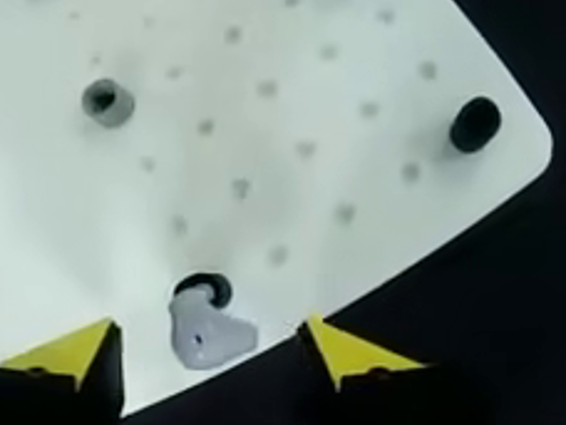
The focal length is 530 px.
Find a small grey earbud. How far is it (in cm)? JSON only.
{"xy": [207, 331], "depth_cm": 9.9}
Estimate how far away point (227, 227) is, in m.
0.137
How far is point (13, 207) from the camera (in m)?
0.154
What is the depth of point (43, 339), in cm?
14.1
